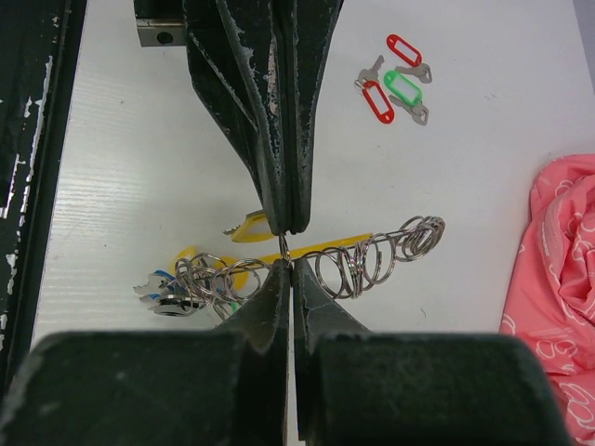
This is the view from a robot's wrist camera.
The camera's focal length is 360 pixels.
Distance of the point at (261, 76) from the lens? about 10.4 centimetres
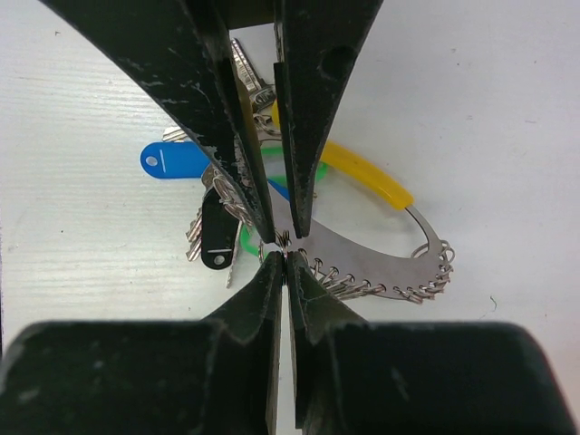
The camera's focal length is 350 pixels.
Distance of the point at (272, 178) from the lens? about 21.0 centimetres
